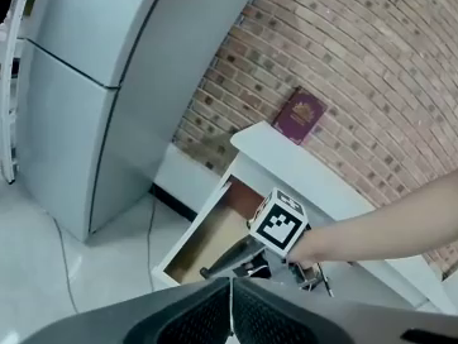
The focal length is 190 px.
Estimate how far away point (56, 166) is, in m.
0.547
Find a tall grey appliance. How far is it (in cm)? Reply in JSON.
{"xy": [110, 52], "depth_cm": 34.5}
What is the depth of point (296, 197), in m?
0.389
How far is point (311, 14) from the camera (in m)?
0.653
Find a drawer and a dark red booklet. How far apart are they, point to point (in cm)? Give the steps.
Drawer: at (196, 240), depth ≈ 48.7 cm
Dark red booklet: at (296, 114), depth ≈ 81.1 cm
Gap in the image plane ≈ 60.9 cm
Depth gap = 81.1 - 48.7 = 32.4 cm
Straight-line distance = √(gap in the image plane² + depth gap²) = √(60.9² + 32.4²) = 69.0 cm
